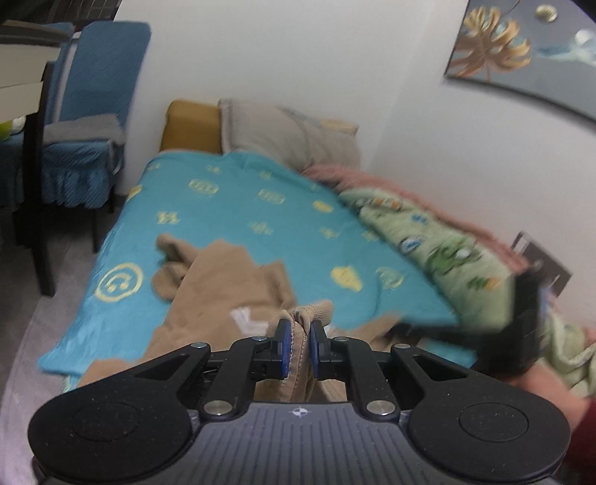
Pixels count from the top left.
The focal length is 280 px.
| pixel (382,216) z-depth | 853 mm |
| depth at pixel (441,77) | 1037 mm |
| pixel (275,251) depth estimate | 531 mm |
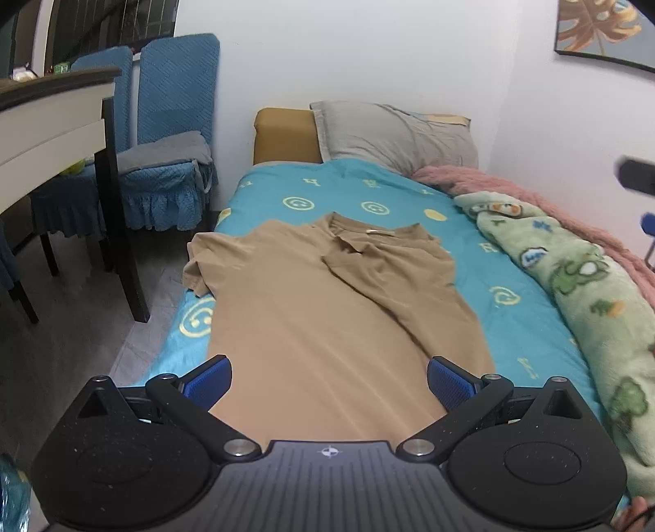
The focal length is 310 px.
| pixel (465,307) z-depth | 457 mm |
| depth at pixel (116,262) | 710 mm |
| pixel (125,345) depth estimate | 773 mm |
